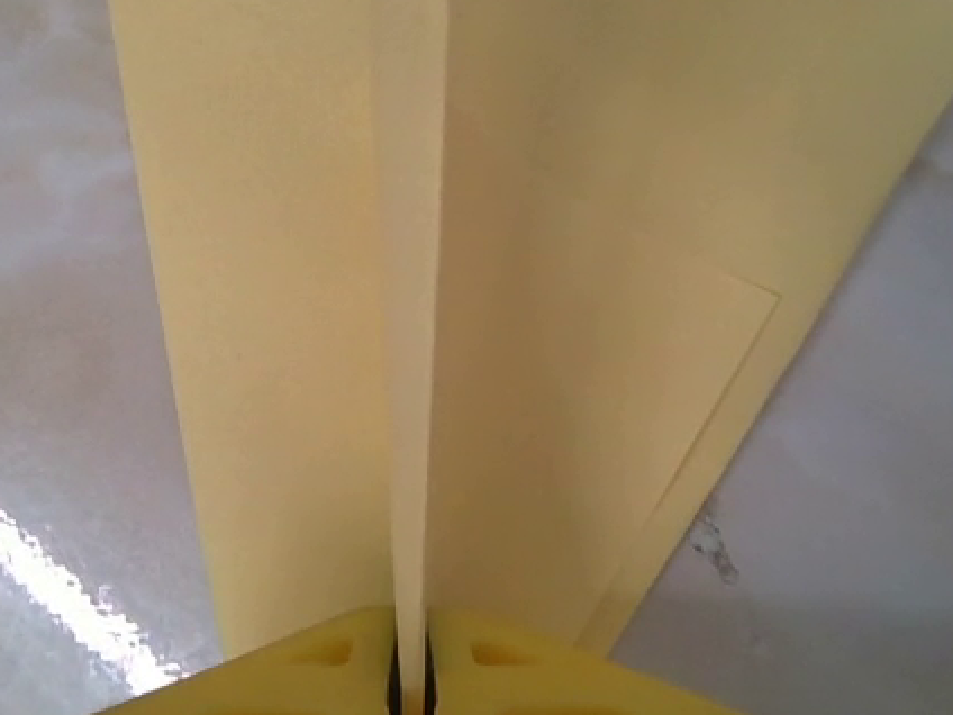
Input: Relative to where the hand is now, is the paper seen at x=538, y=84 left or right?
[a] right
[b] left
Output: a
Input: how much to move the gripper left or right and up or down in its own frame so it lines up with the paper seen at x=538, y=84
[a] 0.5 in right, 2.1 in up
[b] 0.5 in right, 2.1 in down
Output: a
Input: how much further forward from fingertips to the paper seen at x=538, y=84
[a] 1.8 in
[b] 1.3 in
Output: b
